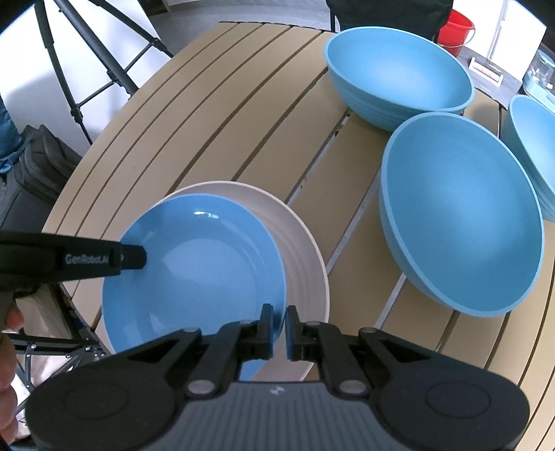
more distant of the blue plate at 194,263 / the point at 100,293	the point at 100,293
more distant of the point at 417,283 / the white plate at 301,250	the white plate at 301,250
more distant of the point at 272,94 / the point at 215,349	the point at 272,94
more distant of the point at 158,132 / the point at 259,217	the point at 158,132
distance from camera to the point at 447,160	16.5 cm
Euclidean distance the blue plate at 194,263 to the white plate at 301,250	7.7 cm
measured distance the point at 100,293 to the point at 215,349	23.8 cm
